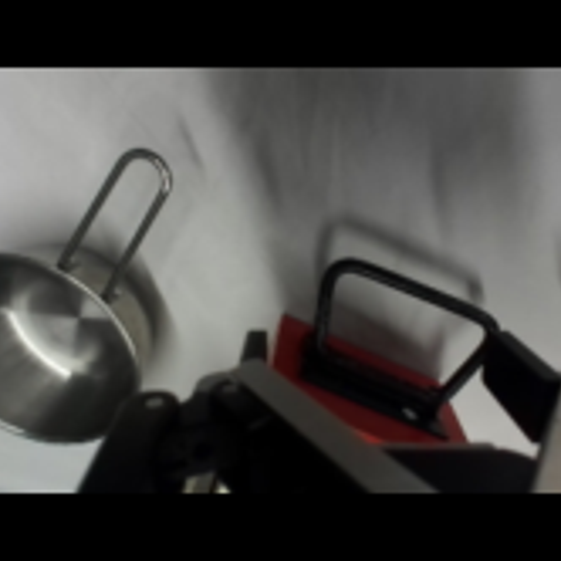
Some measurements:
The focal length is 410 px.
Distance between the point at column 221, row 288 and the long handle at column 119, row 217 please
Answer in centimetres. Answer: 7.6
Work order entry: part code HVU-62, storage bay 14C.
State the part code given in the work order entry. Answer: HVU-62
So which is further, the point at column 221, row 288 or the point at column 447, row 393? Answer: point at column 221, row 288
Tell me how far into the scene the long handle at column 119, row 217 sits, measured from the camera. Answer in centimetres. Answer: 25.8
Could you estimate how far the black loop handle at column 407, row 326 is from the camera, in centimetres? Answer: 26.1
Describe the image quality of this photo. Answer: The photo is somewhat blurry and low in resolution, with soft shadows.
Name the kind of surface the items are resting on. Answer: A plain whitish-grey surface
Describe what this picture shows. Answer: A shiny metal pan with a loop handle sits at the left, and a red object with a black loop handle is near dark gripper parts at the bottom, all against a pale surface.
